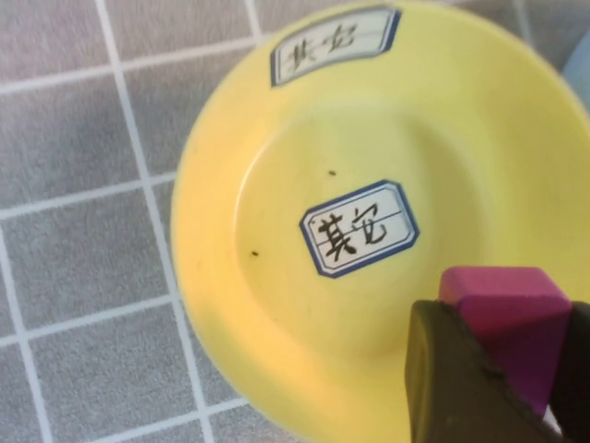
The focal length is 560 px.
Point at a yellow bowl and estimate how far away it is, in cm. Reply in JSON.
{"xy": [277, 305], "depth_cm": 18.1}
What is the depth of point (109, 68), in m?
0.18
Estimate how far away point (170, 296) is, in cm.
17.9
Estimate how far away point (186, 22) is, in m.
0.19
